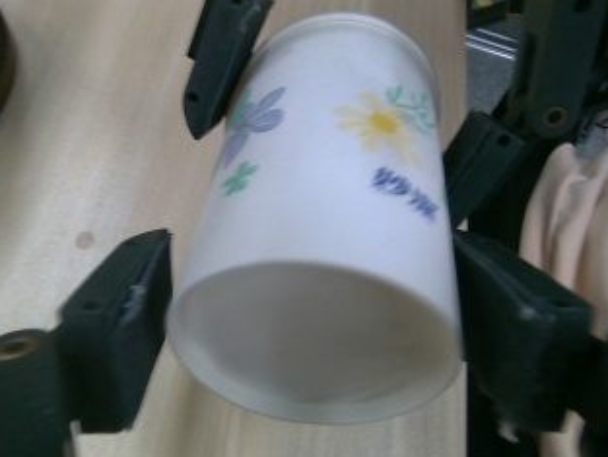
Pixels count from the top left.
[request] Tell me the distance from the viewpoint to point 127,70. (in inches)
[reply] 6.8in
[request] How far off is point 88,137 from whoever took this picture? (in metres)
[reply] 0.158m
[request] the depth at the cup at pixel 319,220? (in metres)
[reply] 0.067m
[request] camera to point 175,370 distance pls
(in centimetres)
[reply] 13.8cm
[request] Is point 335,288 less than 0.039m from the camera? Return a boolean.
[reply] false
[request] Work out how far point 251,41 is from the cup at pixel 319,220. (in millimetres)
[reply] 67mm
